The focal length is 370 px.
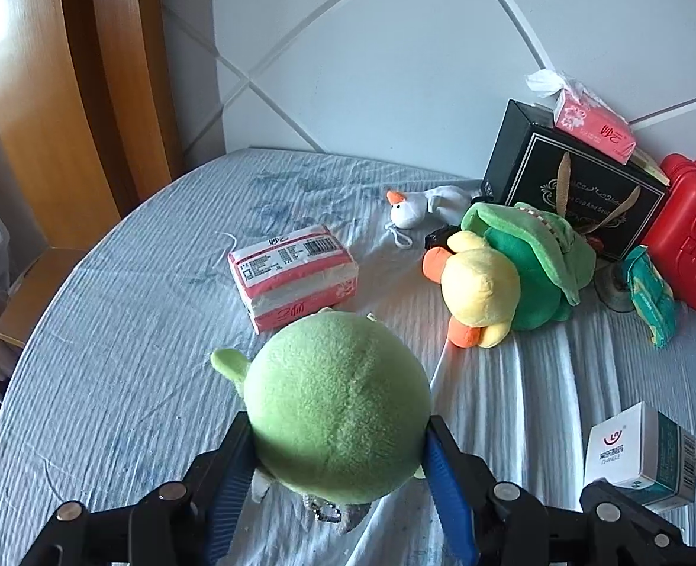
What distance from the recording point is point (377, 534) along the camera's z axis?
0.246m

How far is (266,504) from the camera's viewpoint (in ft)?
0.848

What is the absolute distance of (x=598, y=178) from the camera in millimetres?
431

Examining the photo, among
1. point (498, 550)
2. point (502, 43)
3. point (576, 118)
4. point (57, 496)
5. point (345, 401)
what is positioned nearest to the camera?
point (498, 550)

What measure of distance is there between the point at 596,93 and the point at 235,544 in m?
0.789

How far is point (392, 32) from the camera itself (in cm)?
47.3

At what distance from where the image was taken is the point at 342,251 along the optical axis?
37.9 centimetres

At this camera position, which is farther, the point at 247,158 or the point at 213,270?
the point at 247,158

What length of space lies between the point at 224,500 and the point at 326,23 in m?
0.616

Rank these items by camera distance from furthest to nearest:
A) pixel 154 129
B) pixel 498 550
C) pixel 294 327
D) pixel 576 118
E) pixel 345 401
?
pixel 154 129 > pixel 576 118 > pixel 294 327 > pixel 345 401 > pixel 498 550

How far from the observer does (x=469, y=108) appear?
1.787 feet

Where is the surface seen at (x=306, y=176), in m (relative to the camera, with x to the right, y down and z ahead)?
(-0.066, -0.176, 0.581)

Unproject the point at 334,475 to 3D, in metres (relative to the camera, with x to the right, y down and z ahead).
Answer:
(-0.004, 0.054, 0.093)

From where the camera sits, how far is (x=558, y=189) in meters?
0.452

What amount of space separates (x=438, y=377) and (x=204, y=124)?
2.032 ft

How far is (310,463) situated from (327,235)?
32.0cm

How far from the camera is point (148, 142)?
0.545 metres

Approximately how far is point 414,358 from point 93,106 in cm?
65.6

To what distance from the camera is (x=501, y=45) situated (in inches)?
17.74

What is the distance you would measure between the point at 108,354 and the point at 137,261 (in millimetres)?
145

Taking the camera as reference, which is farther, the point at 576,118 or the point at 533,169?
the point at 533,169

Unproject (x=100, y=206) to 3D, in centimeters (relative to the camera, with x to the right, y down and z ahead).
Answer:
(-49.2, -17.0, 60.2)

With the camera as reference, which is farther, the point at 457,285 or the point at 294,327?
the point at 457,285
